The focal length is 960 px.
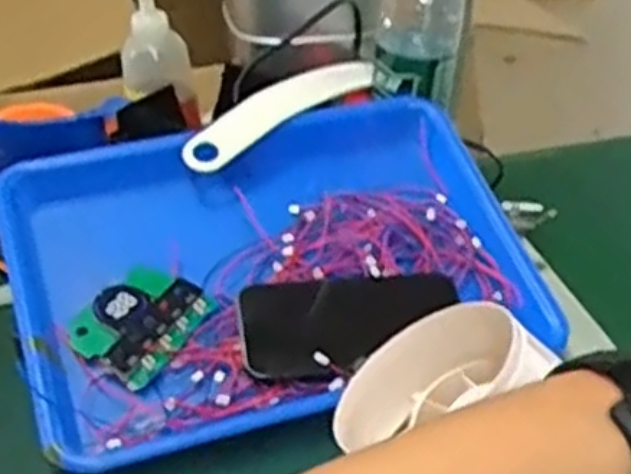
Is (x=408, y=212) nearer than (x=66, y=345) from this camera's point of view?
No

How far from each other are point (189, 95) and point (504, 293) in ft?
1.124

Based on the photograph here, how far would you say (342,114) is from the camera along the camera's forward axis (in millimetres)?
726

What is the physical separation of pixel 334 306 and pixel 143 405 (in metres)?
0.140

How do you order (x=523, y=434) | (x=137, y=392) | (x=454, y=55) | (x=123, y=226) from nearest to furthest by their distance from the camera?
1. (x=523, y=434)
2. (x=137, y=392)
3. (x=123, y=226)
4. (x=454, y=55)

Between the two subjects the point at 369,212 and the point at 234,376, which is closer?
the point at 234,376

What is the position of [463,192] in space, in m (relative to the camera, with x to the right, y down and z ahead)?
(0.108, -0.032, 0.710)

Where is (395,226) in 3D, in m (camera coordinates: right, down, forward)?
(0.057, -0.006, 0.684)

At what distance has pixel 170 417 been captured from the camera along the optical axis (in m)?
0.570

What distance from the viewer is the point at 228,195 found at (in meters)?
0.700

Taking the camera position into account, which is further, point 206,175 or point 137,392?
point 206,175

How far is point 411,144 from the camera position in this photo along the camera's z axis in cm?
73.9

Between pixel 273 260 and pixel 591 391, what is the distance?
13.20 inches

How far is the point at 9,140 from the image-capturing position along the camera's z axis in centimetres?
78.3

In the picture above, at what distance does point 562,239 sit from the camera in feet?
2.969

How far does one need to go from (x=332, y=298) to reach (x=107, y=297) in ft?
0.476

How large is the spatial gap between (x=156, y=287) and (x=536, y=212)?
0.306m

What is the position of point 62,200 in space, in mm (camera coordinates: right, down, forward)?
(-173, -24, 668)

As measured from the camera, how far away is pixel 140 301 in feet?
2.036

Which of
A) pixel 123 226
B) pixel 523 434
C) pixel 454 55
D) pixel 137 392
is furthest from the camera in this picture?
pixel 454 55

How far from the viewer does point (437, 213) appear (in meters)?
0.693

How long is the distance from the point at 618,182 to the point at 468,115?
214 millimetres

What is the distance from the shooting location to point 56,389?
56.5 centimetres
